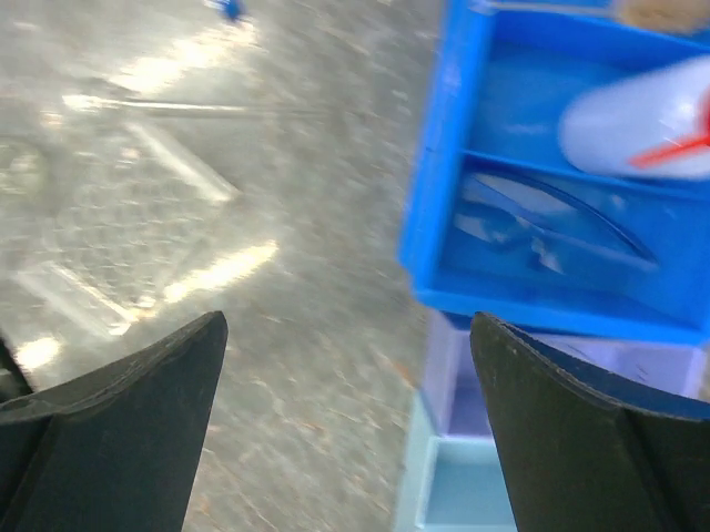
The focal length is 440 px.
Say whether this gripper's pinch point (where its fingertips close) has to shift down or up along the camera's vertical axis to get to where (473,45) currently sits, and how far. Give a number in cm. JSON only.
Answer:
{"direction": "up", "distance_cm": 13.3}

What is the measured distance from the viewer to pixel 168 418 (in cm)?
10.4

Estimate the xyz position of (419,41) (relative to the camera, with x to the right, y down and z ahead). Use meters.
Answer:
(0.046, -0.156, 0.298)

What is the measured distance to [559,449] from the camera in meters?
0.089

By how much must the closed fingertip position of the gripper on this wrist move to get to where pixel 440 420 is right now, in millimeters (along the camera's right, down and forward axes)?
(60, 81, 137)

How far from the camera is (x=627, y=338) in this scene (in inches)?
10.48

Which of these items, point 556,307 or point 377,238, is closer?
point 556,307

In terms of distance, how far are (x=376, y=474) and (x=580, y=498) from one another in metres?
0.323

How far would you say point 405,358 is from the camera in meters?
0.350

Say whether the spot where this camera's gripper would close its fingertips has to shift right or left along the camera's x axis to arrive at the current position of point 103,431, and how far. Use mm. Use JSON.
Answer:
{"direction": "left", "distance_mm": 43}

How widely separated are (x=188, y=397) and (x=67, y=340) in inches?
10.91

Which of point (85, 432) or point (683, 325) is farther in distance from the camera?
point (683, 325)

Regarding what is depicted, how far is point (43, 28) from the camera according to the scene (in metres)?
0.282

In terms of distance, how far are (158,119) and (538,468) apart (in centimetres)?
30.6

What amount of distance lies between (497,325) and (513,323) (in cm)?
14.3

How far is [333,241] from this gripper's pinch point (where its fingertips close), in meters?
0.181

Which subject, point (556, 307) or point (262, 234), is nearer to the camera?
point (556, 307)

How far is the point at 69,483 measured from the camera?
2.67 inches

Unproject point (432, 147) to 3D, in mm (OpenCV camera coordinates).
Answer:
(51, -77, 280)

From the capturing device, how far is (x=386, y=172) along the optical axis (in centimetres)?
31.6

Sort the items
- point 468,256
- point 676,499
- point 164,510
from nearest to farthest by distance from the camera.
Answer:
point 676,499
point 164,510
point 468,256

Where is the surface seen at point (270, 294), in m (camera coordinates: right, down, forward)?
(-0.063, 0.021, 0.331)

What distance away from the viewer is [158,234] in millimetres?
316

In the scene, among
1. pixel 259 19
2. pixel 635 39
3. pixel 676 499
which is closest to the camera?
pixel 676 499

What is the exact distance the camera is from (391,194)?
12.60 inches

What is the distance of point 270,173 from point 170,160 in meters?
0.070

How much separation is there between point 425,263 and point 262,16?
199mm
